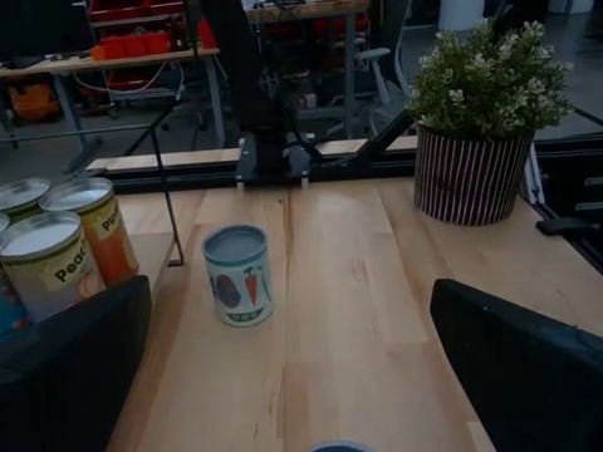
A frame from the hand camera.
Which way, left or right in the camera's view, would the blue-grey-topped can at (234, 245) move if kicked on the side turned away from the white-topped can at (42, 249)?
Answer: left
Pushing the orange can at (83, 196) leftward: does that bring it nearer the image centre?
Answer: no
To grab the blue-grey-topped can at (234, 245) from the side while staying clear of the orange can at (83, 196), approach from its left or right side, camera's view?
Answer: right
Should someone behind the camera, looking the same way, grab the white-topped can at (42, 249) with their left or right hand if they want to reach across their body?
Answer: right
